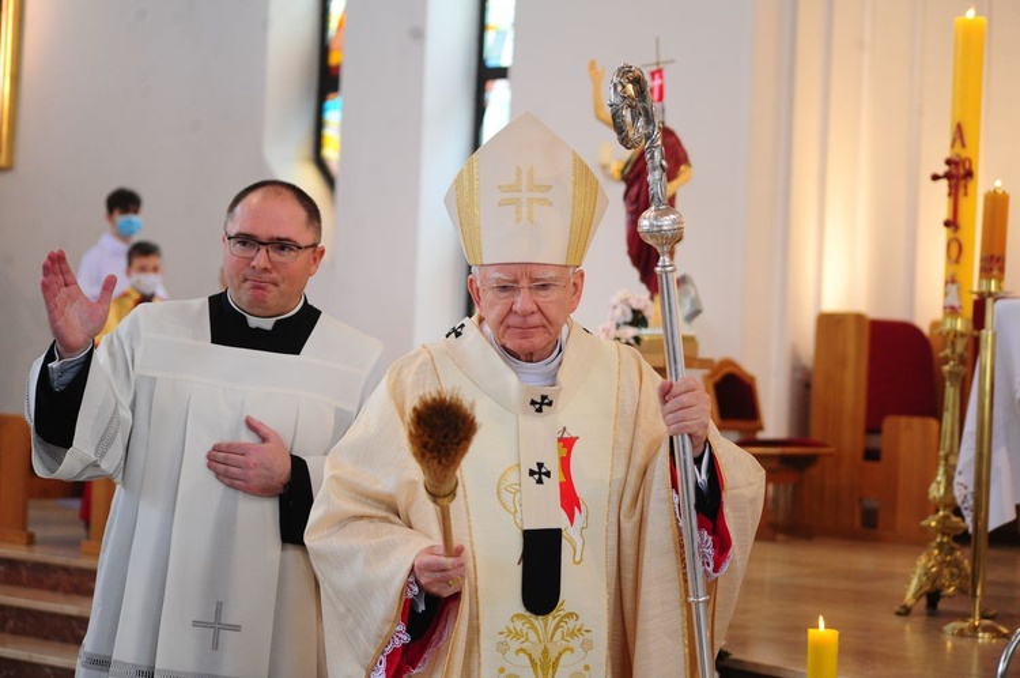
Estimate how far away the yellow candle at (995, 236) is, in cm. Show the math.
Edges: (997, 180), (991, 281)
Actual span ~ 37.9 cm
Span in pixels = sqrt((997 - 991)**2 + (281 - 180)**2) = 101 px
Focal length ~ 1350 px
Depth = focal length * actual span / span in pixels = 1350 * 37.9 / 101 = 506.6 cm
